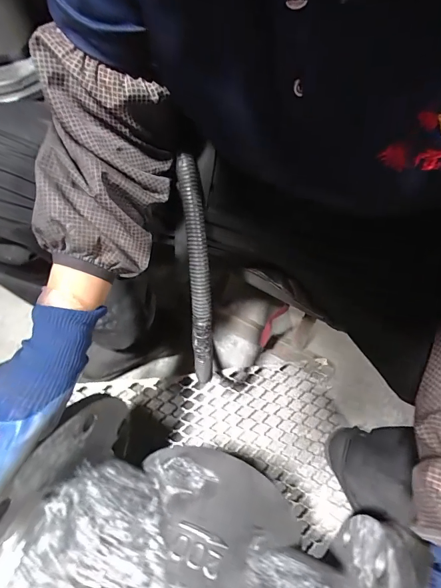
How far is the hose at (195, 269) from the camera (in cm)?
39.3
